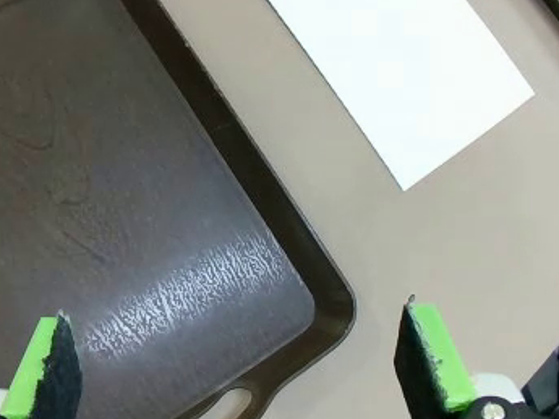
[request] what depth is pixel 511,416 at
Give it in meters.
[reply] 0.097 m
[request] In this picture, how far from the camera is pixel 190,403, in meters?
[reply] 0.394 m
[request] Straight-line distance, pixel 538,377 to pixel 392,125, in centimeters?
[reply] 37.3 cm
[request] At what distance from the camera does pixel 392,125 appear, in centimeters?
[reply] 51.1 cm
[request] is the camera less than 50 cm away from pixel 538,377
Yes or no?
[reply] no
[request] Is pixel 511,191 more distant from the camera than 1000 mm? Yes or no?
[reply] no
